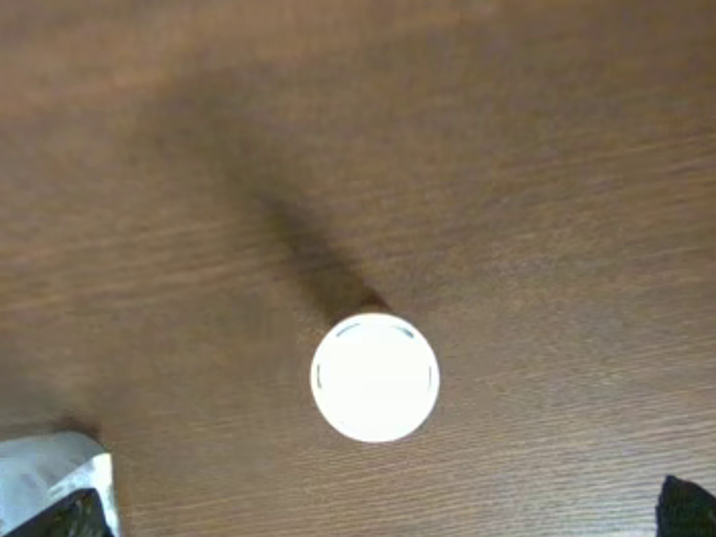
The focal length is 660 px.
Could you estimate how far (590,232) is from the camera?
314 millimetres

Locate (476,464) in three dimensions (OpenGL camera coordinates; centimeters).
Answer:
(5.7, -9.4, -31.5)

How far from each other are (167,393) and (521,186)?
0.646ft

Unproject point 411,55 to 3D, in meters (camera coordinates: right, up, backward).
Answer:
(0.026, 0.101, -0.317)

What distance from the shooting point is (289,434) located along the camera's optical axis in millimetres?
316

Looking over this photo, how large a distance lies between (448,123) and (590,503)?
0.195 m

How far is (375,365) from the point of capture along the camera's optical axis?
17.9 cm

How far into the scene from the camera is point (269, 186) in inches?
12.49

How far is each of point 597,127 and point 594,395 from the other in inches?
5.03

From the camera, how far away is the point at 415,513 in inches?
12.41

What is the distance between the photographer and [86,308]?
318 millimetres

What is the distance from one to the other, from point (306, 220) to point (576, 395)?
0.154 meters

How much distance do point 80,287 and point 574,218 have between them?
24.0 centimetres

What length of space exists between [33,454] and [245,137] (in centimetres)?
17.6

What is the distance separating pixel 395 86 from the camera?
317 millimetres

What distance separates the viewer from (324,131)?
0.317 metres

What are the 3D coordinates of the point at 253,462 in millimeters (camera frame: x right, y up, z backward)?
(-51, -94, -317)

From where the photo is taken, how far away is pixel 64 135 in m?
0.319
